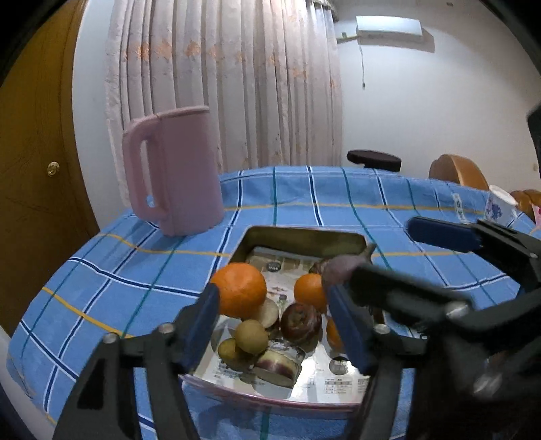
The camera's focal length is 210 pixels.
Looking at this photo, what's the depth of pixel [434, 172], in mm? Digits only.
1482

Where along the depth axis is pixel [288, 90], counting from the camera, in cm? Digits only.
131.6

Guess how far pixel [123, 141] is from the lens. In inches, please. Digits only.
8.2

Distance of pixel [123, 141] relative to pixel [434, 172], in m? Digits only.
2.223

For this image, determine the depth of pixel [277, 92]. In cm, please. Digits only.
125.3

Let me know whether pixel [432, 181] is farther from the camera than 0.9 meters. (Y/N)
N

